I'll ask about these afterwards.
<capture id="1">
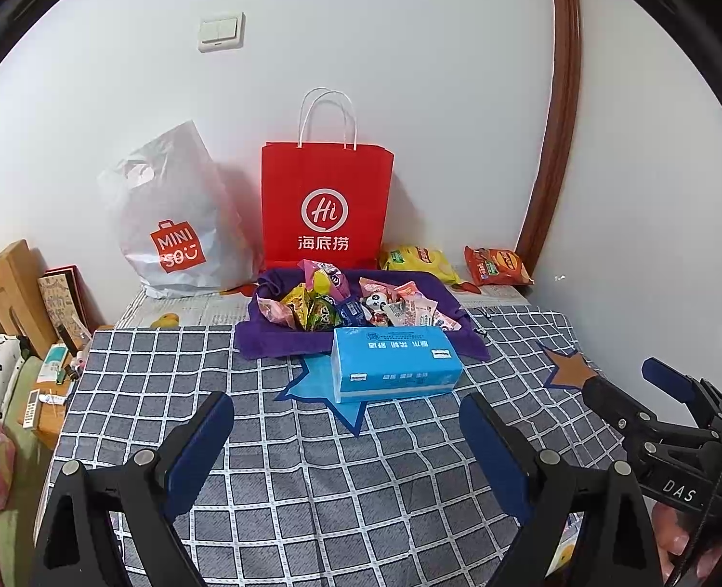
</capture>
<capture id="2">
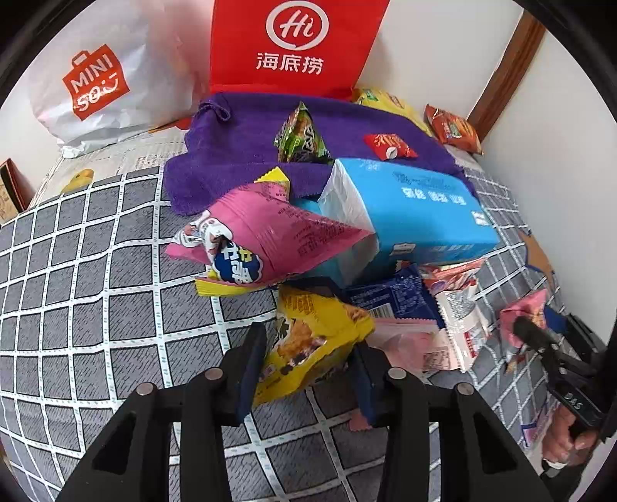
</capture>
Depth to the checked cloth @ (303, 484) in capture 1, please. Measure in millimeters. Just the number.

243

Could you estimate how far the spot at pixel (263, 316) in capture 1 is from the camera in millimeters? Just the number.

424

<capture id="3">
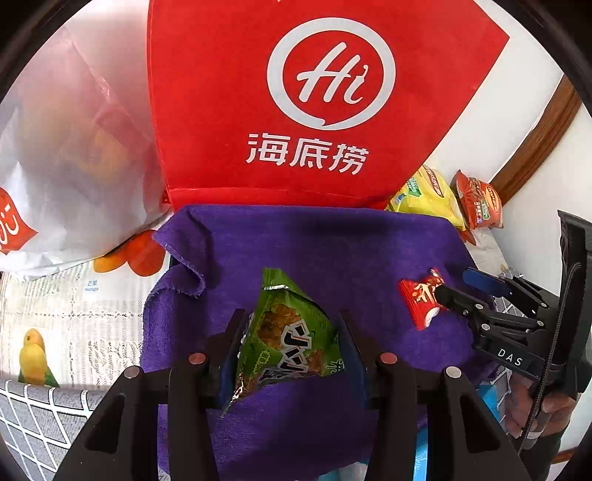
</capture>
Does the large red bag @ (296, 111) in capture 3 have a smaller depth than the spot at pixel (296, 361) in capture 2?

No

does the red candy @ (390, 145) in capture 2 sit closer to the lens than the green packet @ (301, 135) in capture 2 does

No

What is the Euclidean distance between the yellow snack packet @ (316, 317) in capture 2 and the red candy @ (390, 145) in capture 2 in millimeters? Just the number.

280

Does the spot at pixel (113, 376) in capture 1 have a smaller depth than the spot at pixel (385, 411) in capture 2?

No

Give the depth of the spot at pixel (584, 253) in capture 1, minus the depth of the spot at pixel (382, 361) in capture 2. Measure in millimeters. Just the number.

493

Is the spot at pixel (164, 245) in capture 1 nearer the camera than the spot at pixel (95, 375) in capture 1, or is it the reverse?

spot at pixel (95, 375) in capture 1

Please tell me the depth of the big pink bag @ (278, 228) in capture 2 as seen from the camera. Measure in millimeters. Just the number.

114

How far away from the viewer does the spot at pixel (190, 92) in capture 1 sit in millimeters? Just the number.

411

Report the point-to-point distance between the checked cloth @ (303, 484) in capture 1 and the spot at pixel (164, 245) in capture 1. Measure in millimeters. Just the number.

454

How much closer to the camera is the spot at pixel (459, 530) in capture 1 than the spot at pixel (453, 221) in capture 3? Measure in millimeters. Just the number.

73

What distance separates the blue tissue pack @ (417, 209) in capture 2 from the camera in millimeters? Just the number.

150

